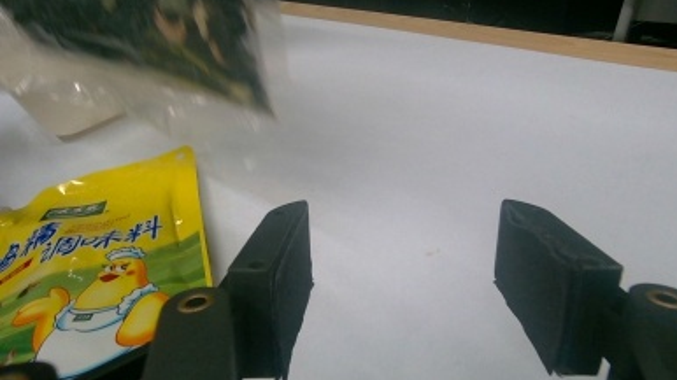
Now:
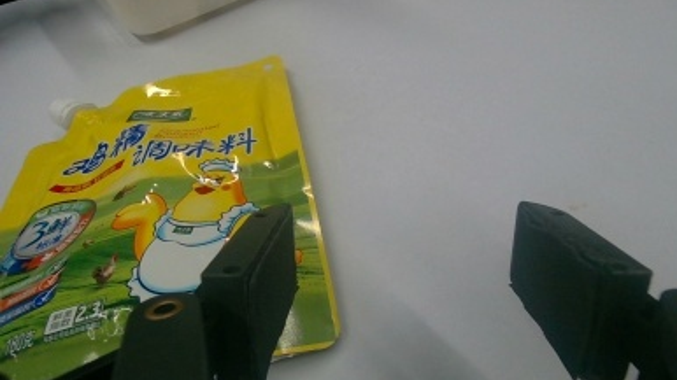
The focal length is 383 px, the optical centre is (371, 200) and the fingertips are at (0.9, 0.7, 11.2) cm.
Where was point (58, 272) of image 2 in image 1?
out of view
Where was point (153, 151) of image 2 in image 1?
[61, 247]
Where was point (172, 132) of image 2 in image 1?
[83, 226]
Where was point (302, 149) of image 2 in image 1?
[203, 229]
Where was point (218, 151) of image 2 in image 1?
[124, 240]
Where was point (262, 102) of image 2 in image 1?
[170, 190]
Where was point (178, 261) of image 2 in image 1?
[75, 347]
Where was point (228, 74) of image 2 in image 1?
[141, 166]
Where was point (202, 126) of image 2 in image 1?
[113, 218]
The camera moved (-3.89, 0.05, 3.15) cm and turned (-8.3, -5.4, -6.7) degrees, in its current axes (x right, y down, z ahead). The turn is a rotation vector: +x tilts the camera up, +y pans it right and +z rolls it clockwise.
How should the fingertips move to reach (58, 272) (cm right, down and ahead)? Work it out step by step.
Match in image 1: out of view, so can't triangulate
Estimated depth ≈ 14.2 cm
Right of the camera = (x - centre x) × depth / focal length = (58 - 371) × 14.2 / 383 = -11.6 cm
Down from the camera = (y - centre y) × depth / focal length = (272 - 200) × 14.2 / 383 = 2.7 cm
From the fingertips = (right, down, depth) - fingertips = (-11.6, 2.7, 14.2) - (0.9, 0.7, 11.2) = (-12.5, 2.0, 3.0) cm
Is that point where the fingertips would close? no
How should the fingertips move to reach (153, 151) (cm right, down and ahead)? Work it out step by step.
Match in image 1: (61, 247)
Lens distortion: small
Without the rotation = (61, 247) rotated by (8.3, 5.4, 6.7) degrees = (117, 158)
Shift in x = 117 - 153 = -36 px
Pixels from centre = 117 - 371 = -254 px
Depth = (focal length × move right - pixels from centre × move ahead) / shift = (383 × (-3.89) - (-254) × 3.15) / (-36) = (-1489.87 - (-800.1)) / (-36) = -689.77 / (-36) = 19.2 cm
Right of the camera = (x - centre x) × depth / focal length = (153 - 371) × 19.2 / 383 = -10.9 cm
Down from the camera = (y - centre y) × depth / focal length = (151 - 200) × 19.2 / 383 = -2.5 cm
From the fingertips = (right, down, depth) - fingertips = (-10.9, -2.5, 19.2) - (0.9, 0.7, 11.2) = (-11.8, -3.2, 8.0) cm
Is that point where the fingertips would close? no
